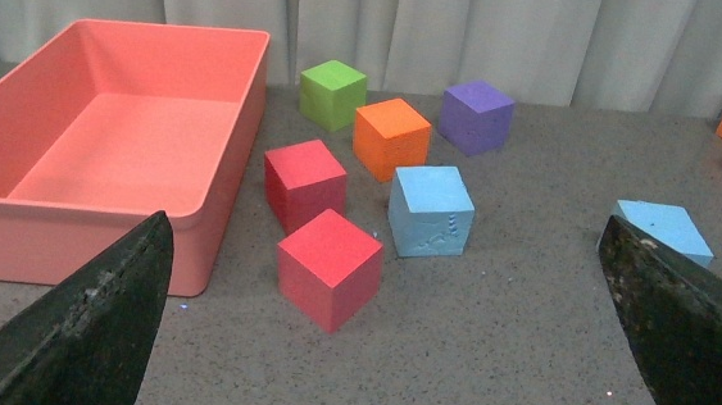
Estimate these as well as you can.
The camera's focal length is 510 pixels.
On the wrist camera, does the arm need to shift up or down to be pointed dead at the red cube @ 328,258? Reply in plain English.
Judging by the wrist camera, the tool tip reaches alignment with the red cube @ 328,258 by moving down.
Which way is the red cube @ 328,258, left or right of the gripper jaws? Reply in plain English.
For alignment with the red cube @ 328,258, the direction of travel is left.
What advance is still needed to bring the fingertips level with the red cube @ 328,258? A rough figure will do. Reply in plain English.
Measured along the approach axis, the fingertips are short of the red cube @ 328,258 by 8 inches.
